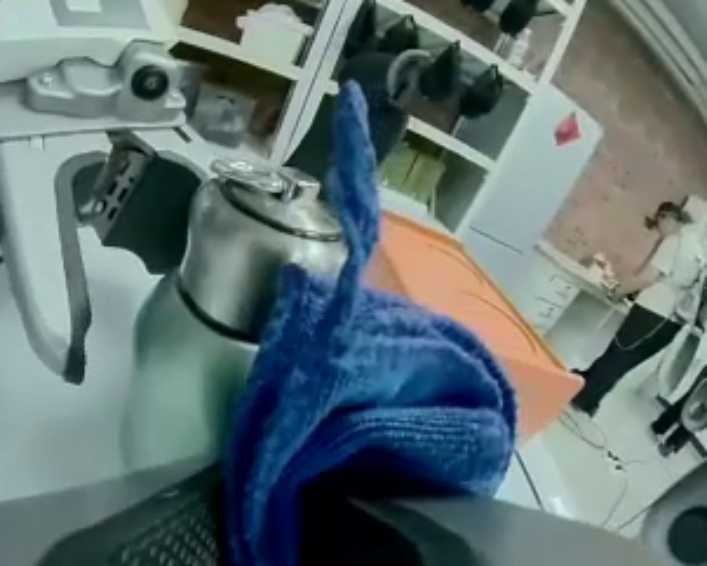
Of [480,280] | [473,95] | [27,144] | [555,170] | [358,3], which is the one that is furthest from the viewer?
[555,170]

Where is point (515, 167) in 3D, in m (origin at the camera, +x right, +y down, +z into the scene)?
(0.878, -0.605, 1.833)

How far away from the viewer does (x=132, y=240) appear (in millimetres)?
171

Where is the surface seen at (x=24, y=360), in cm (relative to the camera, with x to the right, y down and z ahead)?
(-17.4, 4.3, 13.8)

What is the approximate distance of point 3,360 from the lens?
0.130 meters

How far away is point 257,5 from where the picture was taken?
160.6 cm

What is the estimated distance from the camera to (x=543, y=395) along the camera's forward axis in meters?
0.256

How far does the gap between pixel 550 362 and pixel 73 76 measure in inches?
14.14

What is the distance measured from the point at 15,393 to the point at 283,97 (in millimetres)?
2088

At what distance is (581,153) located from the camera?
186.5 centimetres

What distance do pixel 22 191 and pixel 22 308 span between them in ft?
0.139

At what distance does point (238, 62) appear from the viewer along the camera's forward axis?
1.703 metres

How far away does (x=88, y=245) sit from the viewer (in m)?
0.238

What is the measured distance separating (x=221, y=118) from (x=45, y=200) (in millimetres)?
1519

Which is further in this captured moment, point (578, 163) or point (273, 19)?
point (578, 163)

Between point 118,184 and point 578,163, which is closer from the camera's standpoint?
point 118,184

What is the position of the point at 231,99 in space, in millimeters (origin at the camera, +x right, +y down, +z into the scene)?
(-502, -799, 1364)

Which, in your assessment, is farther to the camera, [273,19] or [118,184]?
[273,19]

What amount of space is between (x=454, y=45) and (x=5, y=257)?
5.658ft

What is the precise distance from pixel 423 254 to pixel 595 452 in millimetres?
2813

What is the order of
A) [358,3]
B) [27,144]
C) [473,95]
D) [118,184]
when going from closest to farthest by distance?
[27,144], [118,184], [358,3], [473,95]

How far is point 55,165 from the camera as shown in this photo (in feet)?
0.331

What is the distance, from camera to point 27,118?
0.094 metres
